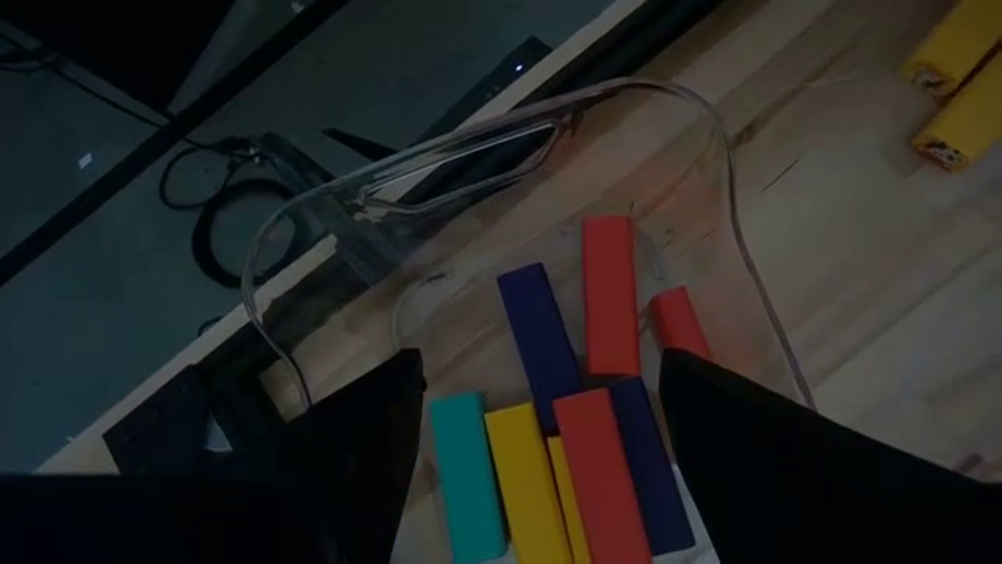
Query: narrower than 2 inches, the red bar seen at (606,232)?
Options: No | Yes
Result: Yes
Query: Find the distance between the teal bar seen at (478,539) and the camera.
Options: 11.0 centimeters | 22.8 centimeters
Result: 22.8 centimeters
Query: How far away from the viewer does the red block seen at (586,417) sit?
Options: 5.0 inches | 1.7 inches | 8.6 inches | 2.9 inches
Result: 8.6 inches
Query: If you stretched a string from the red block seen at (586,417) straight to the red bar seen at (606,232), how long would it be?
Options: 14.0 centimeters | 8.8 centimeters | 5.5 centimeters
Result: 8.8 centimeters
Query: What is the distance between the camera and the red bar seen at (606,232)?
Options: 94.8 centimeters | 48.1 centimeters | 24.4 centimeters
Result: 24.4 centimeters
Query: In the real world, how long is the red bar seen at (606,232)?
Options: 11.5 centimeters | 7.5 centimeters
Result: 7.5 centimeters
